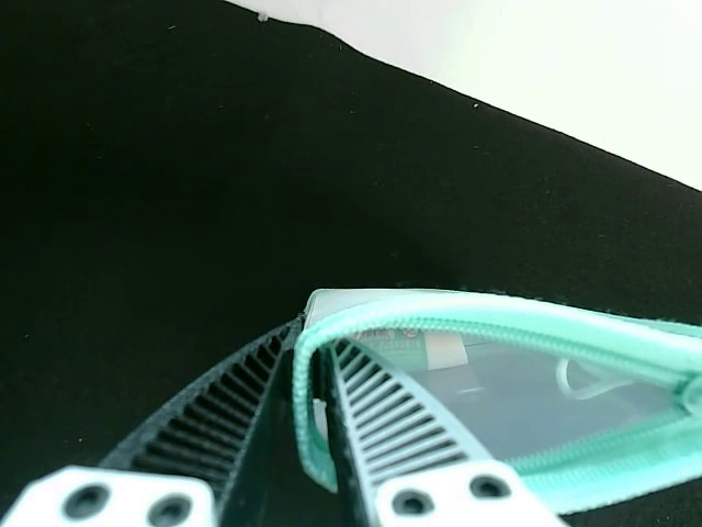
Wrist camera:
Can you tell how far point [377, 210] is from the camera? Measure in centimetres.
30.2 centimetres.
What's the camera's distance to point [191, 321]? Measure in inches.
10.6 inches.
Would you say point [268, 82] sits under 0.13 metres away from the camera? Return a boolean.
False
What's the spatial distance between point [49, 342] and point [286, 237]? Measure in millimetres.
133 millimetres.
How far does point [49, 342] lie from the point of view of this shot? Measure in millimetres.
253 millimetres.
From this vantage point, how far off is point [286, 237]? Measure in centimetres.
28.9 centimetres.
